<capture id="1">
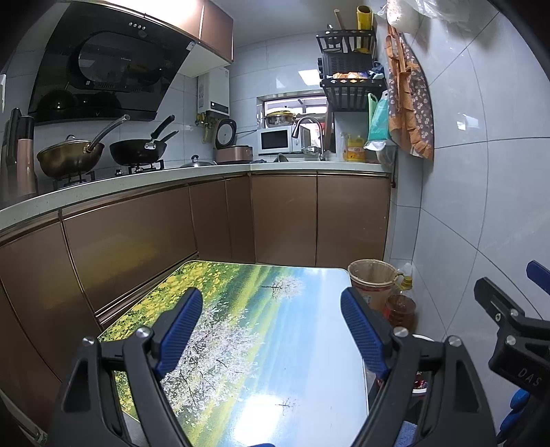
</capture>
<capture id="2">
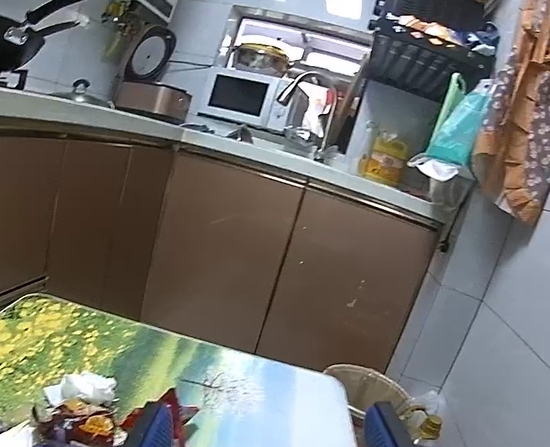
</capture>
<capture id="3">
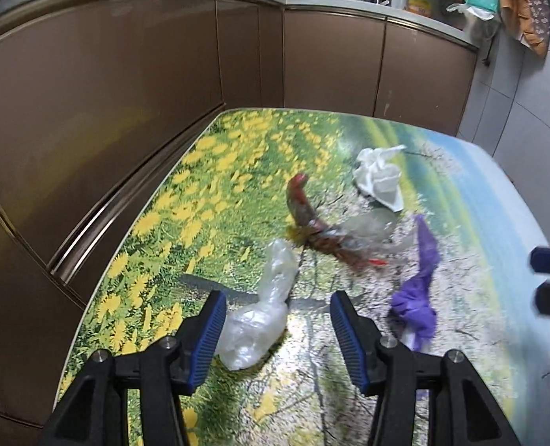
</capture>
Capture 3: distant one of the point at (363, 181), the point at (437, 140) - the point at (437, 140)
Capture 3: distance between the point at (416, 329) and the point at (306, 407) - 86 mm
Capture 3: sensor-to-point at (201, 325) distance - 88 mm
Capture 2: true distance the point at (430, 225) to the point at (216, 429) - 1015 mm
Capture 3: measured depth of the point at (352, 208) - 237 mm
